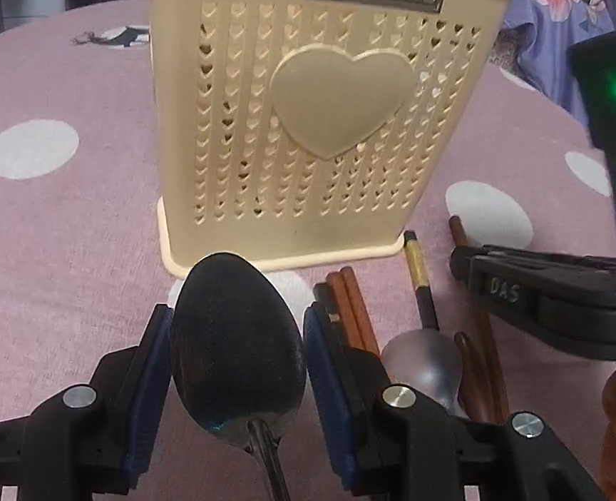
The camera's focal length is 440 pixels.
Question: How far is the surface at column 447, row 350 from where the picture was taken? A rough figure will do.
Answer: 19 cm or so.

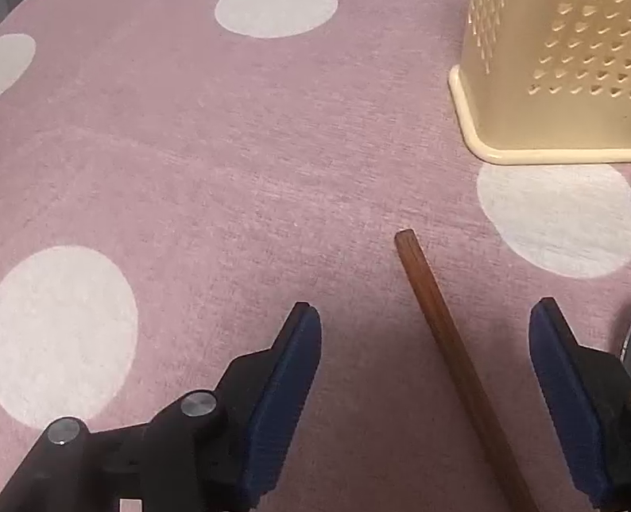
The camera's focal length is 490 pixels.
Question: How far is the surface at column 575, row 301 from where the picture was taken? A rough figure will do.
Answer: 15 cm or so.

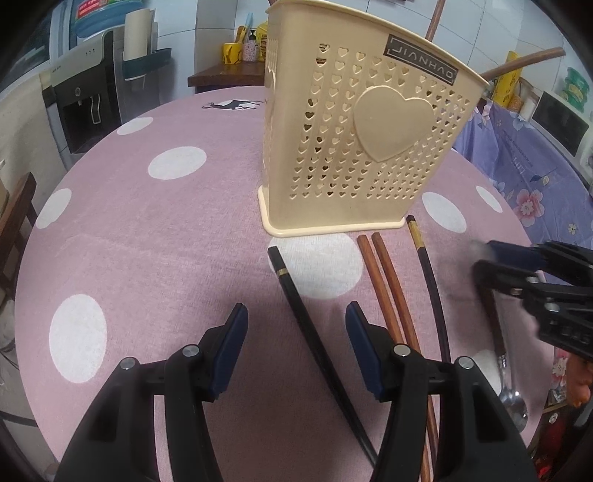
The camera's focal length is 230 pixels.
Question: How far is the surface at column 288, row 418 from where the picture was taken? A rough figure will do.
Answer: 10 cm or so.

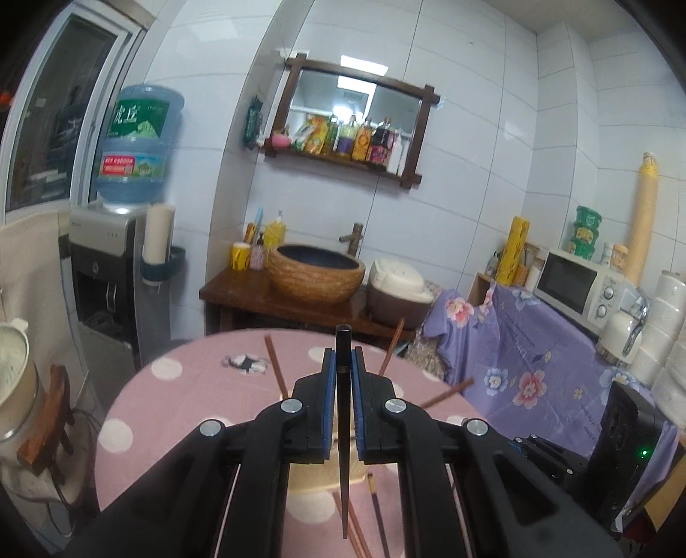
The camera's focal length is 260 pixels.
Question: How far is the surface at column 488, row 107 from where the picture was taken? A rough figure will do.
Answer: 104 cm or so.

